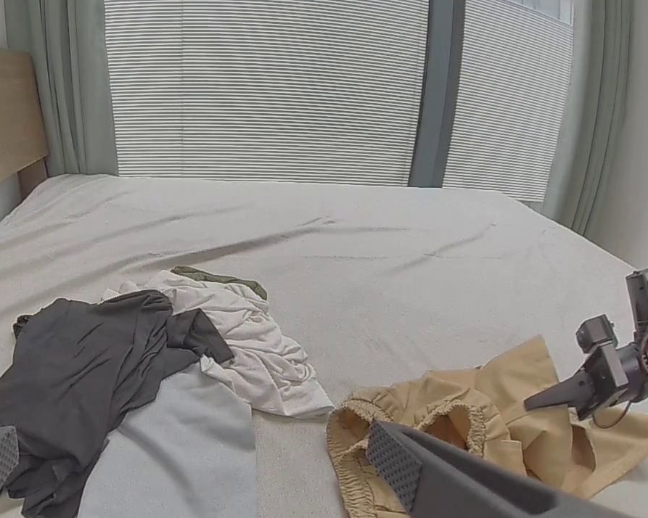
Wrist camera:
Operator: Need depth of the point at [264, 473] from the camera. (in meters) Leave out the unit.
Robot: 0.361
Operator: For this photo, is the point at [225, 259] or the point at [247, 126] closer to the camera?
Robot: point at [225, 259]
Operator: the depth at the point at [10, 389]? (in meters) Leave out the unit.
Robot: 0.293
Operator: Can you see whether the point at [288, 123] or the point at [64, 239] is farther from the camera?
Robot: point at [288, 123]
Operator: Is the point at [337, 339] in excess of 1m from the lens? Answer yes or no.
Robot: No
